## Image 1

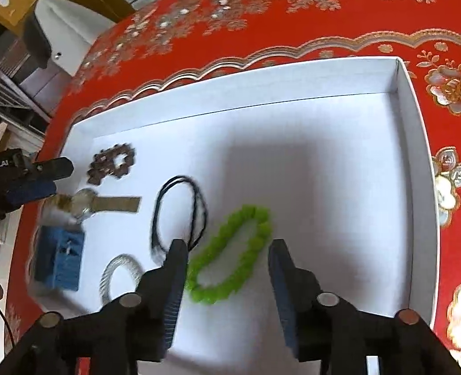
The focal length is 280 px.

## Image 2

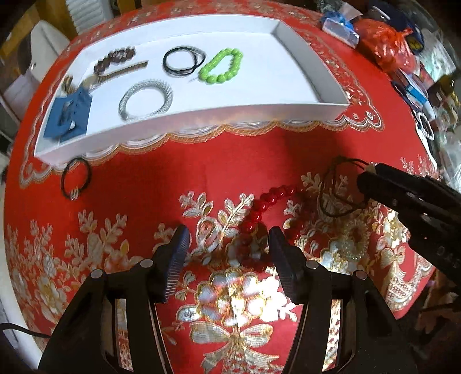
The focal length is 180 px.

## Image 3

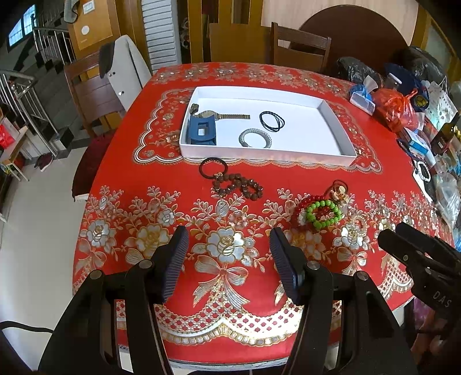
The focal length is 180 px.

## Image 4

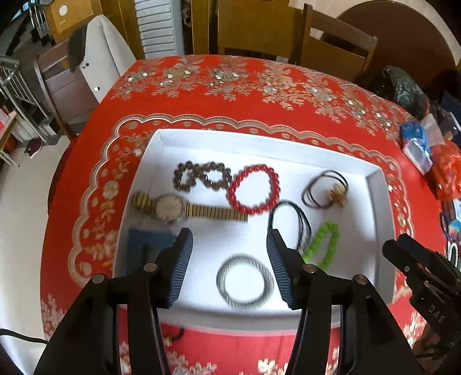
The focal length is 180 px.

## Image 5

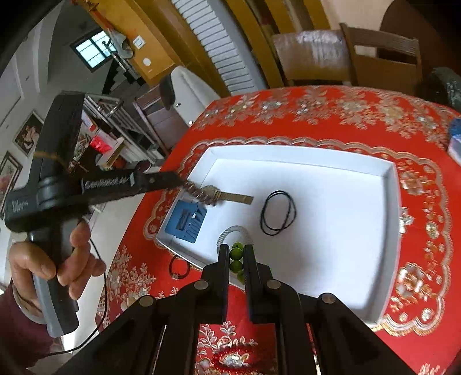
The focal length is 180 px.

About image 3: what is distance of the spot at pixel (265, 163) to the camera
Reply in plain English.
The distance between the lens and the spot at pixel (265, 163) is 11.8 inches.
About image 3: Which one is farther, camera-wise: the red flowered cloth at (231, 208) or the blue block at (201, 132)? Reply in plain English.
Comparing how far the red flowered cloth at (231, 208) and the blue block at (201, 132) are from the camera, the farther is the blue block.
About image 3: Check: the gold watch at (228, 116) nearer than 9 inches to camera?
no
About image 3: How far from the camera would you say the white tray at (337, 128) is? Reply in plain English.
The z-distance from the camera to the white tray at (337, 128) is 13.5 inches.
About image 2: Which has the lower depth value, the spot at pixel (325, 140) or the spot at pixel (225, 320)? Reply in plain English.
Looking at the spot at pixel (325, 140) and the spot at pixel (225, 320), the camera sits closer to the spot at pixel (225, 320).
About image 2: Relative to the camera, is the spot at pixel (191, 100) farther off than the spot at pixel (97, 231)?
yes
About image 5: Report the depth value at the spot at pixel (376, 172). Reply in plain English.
The range from the camera to the spot at pixel (376, 172) is 7.7 inches.
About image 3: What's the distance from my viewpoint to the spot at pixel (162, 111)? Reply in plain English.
The spot at pixel (162, 111) sits 14.9 inches from the camera.
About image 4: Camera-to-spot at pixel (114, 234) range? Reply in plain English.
The spot at pixel (114, 234) has a depth from the camera of 7.3 inches.
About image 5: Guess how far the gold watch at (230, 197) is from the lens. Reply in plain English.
From where the picture was taken, the gold watch at (230, 197) is about 11.7 inches away.
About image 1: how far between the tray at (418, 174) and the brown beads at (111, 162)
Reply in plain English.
As the crow flies, the tray at (418, 174) to the brown beads at (111, 162) is 10.5 inches.
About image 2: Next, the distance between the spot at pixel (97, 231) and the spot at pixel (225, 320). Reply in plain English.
Taking depth into account, the spot at pixel (97, 231) and the spot at pixel (225, 320) are 5.1 inches apart.
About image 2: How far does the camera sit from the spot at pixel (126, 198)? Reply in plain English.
The estimated depth of the spot at pixel (126, 198) from the camera is 5.1 inches.
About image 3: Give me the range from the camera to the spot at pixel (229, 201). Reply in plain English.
The spot at pixel (229, 201) is at a depth of 10.3 inches.
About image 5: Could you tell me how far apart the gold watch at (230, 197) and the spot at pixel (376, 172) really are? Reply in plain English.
The Euclidean distance from the gold watch at (230, 197) to the spot at pixel (376, 172) measures 9.5 inches.
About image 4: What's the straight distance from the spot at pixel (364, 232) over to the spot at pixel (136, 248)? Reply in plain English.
Between the spot at pixel (364, 232) and the spot at pixel (136, 248), the distance is 11.3 inches.
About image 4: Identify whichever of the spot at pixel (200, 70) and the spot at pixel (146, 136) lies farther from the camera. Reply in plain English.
Given the spot at pixel (200, 70) and the spot at pixel (146, 136), the farther one from the lens is the spot at pixel (200, 70).
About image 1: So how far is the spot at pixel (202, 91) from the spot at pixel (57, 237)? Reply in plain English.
Taking depth into account, the spot at pixel (202, 91) and the spot at pixel (57, 237) are 8.1 inches apart.
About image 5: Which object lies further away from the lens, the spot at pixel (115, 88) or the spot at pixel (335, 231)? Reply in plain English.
Of the spot at pixel (115, 88) and the spot at pixel (335, 231), the more distant from the viewpoint is the spot at pixel (115, 88).
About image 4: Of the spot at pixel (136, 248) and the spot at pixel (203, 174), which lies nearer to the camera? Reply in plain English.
Between the spot at pixel (136, 248) and the spot at pixel (203, 174), the one that comes first in depth is the spot at pixel (136, 248).
